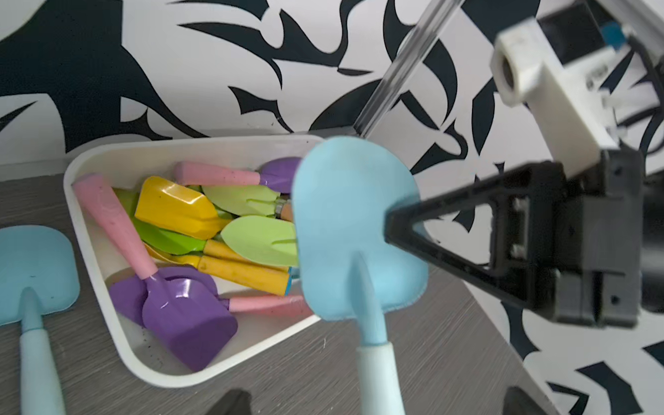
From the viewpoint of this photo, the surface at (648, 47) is 42.3 cm away.
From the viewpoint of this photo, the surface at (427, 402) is 45.9 cm away.
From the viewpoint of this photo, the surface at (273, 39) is 49.8 cm away.
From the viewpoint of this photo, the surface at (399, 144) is 76.4 cm away.
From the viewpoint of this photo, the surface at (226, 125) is 57.1 cm away.
